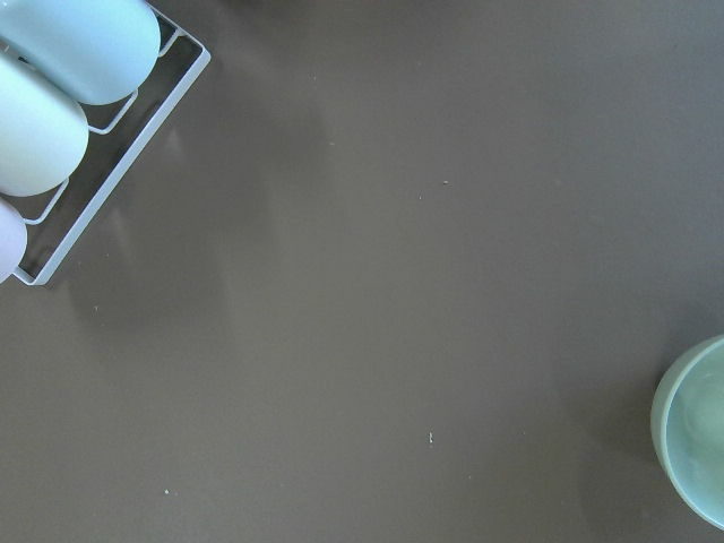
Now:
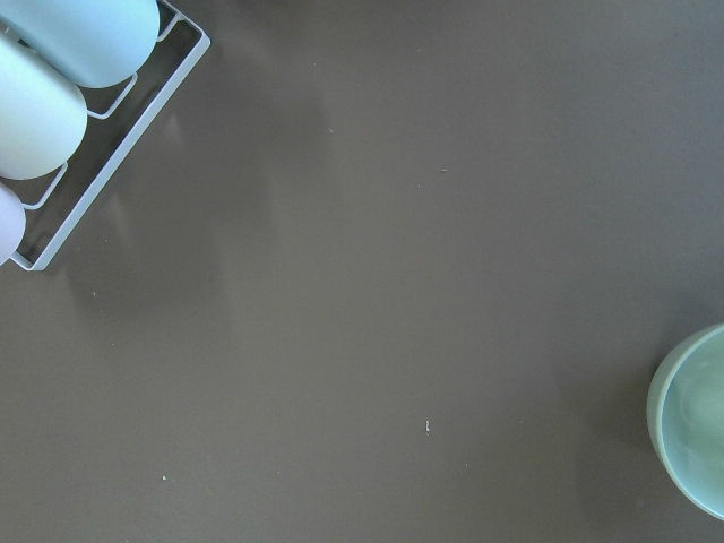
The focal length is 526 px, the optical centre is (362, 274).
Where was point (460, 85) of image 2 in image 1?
[460, 97]
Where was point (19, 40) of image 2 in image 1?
[19, 57]
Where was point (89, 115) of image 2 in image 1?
[90, 131]
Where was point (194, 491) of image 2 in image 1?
[196, 506]
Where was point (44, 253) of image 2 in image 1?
[45, 268]
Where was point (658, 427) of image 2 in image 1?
[662, 438]
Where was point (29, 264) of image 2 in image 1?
[31, 278]
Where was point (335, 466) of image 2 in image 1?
[338, 479]
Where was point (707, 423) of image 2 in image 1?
[711, 433]
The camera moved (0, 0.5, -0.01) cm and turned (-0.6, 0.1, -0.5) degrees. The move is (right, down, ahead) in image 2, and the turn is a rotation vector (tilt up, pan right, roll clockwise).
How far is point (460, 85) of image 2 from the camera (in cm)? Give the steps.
In image 1: (460, 97)
Lens distortion: small
Without the rotation = (460, 97) rotated by (0.6, -0.1, 0.5) degrees = (461, 92)
Disparity in y = 92 - 85 = 7 px, too small to triangulate
Depth ≈ 39.2 cm
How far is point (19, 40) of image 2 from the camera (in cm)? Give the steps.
In image 1: (19, 57)
Lens distortion: small
Without the rotation = (19, 57) rotated by (0.6, -0.1, 0.5) degrees = (18, 47)
Disparity in y = 47 - 40 = 7 px, too small to triangulate
Depth ≈ 29.8 cm
